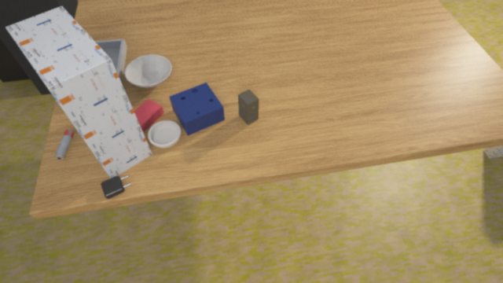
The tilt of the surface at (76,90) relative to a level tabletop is 90°.
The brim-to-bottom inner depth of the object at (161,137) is 1.4 cm.
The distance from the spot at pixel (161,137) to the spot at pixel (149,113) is 6.1 cm.
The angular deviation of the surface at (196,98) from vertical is 90°.
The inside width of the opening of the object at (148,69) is 10.6 cm.
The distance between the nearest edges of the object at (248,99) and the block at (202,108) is 3.3 cm.
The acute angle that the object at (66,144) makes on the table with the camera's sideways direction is 89°.
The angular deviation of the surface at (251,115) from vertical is 0°.
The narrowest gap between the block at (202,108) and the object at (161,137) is 0.9 cm.
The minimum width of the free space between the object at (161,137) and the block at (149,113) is 1.8 cm.
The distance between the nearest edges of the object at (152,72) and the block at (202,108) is 6.5 cm.
